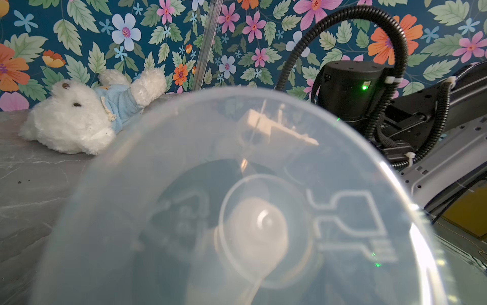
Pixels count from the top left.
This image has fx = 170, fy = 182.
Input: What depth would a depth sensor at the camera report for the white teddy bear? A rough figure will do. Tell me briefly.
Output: The white teddy bear sits about 29 centimetres away.
